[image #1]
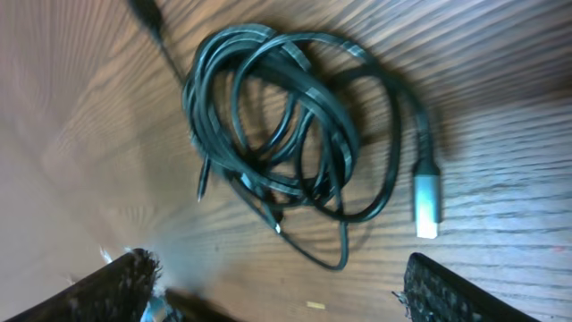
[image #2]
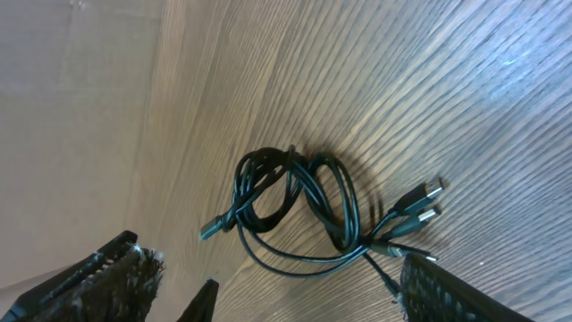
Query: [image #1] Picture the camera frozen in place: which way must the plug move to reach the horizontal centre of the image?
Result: left
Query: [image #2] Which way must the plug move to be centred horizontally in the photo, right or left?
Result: left
